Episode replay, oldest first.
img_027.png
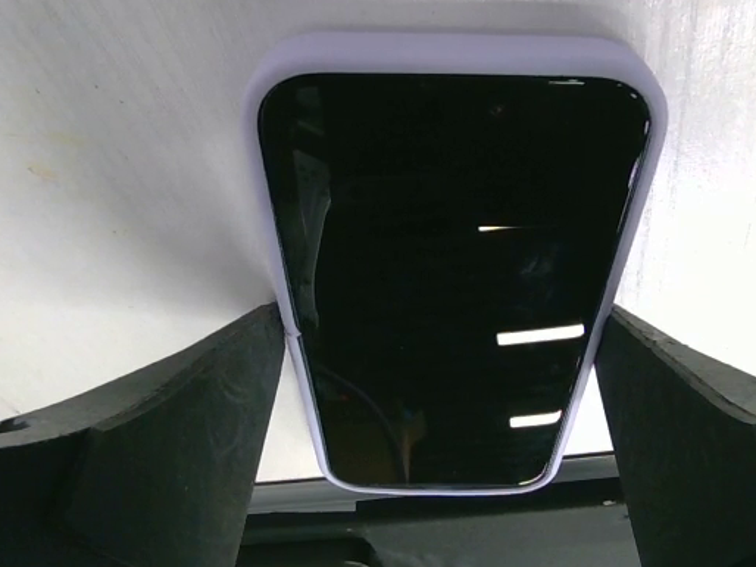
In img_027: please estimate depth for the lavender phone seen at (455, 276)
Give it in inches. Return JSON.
{"result_in": 4.9}
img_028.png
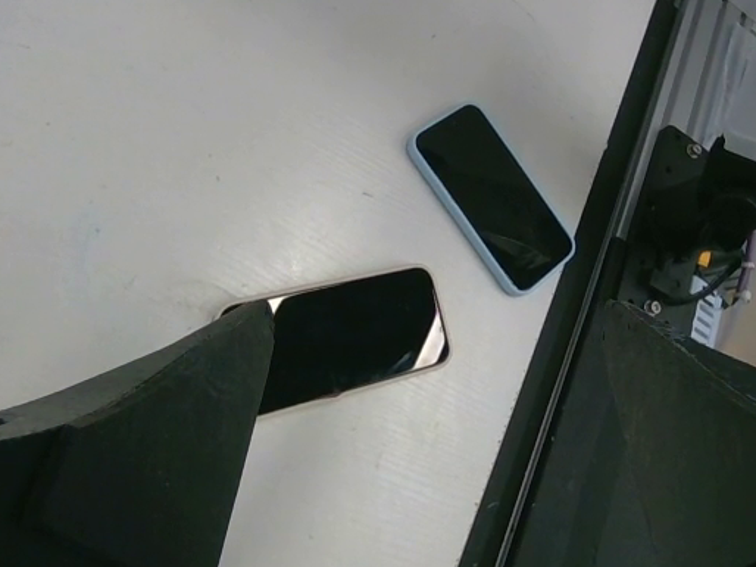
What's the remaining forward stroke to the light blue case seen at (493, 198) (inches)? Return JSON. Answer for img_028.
{"result_in": 9.1}
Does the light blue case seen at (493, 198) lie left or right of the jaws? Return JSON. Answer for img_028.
{"result": "right"}
